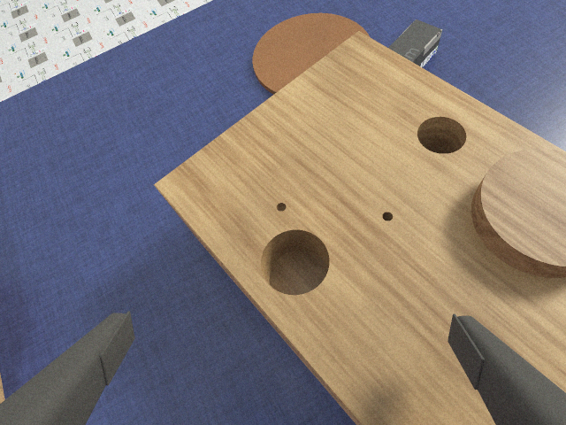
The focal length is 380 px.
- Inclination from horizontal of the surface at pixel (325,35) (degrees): 0 deg
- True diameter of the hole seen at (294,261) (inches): 1.1 inches
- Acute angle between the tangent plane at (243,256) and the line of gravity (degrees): 90 deg
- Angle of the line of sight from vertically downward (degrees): 28 deg
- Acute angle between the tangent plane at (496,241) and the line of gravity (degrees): 0 deg
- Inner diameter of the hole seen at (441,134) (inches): 0.8 inches
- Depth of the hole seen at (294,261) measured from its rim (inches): 0.9 inches
